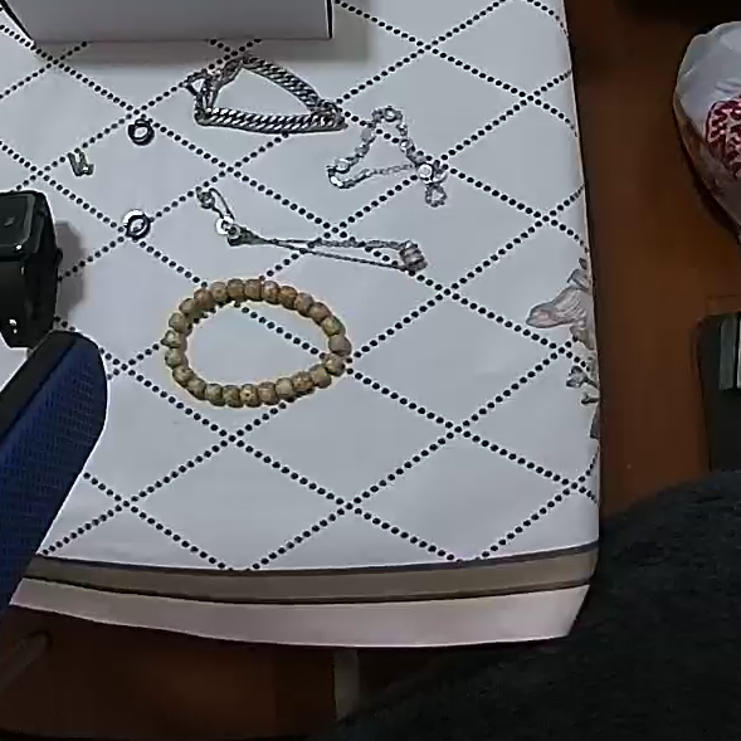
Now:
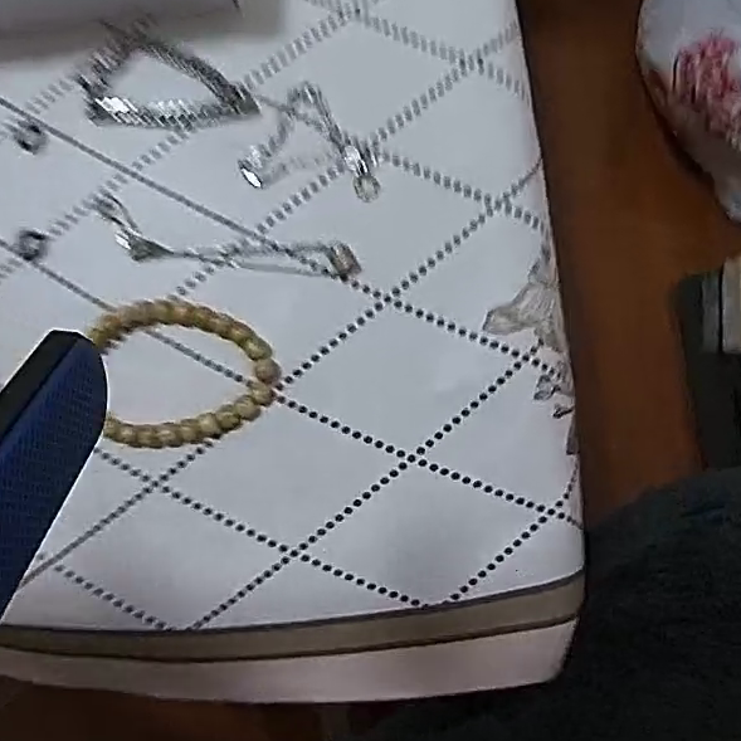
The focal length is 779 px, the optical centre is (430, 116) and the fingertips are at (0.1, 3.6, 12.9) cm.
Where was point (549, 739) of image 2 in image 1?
[562, 702]
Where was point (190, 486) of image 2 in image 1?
[262, 441]
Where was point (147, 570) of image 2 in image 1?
[215, 515]
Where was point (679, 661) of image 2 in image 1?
[682, 629]
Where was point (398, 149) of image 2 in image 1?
[464, 165]
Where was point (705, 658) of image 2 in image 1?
[704, 628]
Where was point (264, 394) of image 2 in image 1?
[335, 365]
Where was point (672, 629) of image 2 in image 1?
[676, 599]
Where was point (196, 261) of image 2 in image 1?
[284, 248]
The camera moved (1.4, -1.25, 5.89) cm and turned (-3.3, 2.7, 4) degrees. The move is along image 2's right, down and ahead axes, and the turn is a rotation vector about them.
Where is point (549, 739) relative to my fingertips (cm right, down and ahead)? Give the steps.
Match in image 1: (562, 702)
Lens distortion: too large to triangulate
Depth ≈ 23.8 cm
Right of the camera ≈ 4.8 cm
Down from the camera ≈ 25.3 cm
Offset = (right, down, depth) - fingertips = (4.8, 25.3, 23.8) - (0.1, 3.6, 12.9) = (4.7, 21.7, 10.9) cm
Between the fingers? no
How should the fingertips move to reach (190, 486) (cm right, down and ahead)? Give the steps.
Match in image 1: (262, 441)
Lens distortion: too large to triangulate
Depth ≈ 28.3 cm
Right of the camera ≈ -9.9 cm
Down from the camera ≈ 15.2 cm
Offset = (right, down, depth) - fingertips = (-9.9, 15.2, 28.3) - (0.1, 3.6, 12.9) = (-10.0, 11.6, 15.4) cm
Between the fingers? no
